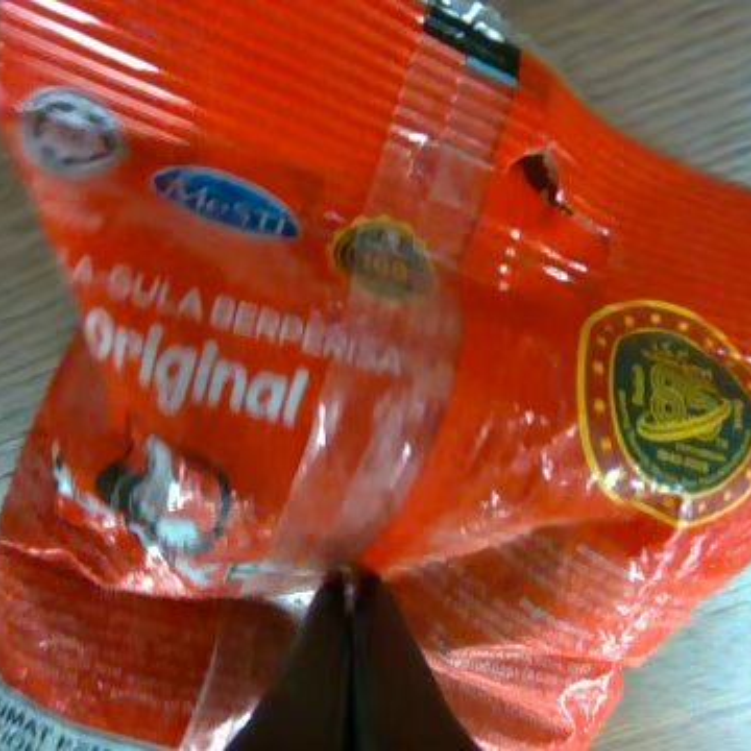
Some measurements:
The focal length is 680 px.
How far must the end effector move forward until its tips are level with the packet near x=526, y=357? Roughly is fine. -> about 1 cm
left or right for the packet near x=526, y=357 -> right
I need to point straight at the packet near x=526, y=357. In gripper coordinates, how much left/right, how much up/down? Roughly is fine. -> right by 2 cm / up by 4 cm
